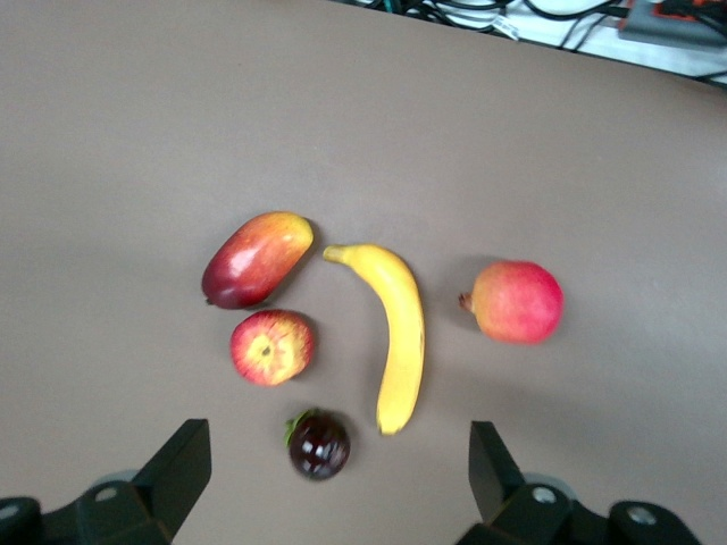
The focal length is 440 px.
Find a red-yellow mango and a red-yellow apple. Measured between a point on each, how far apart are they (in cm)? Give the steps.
Red-yellow mango: at (258, 259), depth: about 40.3 cm
Red-yellow apple: at (274, 345), depth: about 39.3 cm
Difference in the image plane: about 7.9 cm
Depth difference = 40.3 - 39.3 = 1.0 cm
Distance = sqrt(difference in the image plane^2 + depth difference^2) = sqrt(7.9^2 + 1.0^2) = 8.0 cm
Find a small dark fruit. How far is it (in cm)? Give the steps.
Location: (319, 443)
Opposite edges: (304, 476), (333, 418)
Apparent span = sqrt((333 - 304)^2 + (476 - 418)^2) = 65 px
Real span: about 5.7 cm
Depth = focal length * real span / apparent span = 440 * 5.7 / 65 = 38.6 cm
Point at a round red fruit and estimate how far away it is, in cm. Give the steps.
Location: (517, 300)
Opposite edges: (481, 271), (551, 334)
Apparent span = sqrt((551 - 481)^2 + (334 - 271)^2) = 94 px
Real span: about 7.8 cm
Depth = focal length * real span / apparent span = 440 * 7.8 / 94 = 36.5 cm
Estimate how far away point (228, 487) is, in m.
0.466
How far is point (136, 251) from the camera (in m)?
0.474
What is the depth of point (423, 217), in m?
0.436
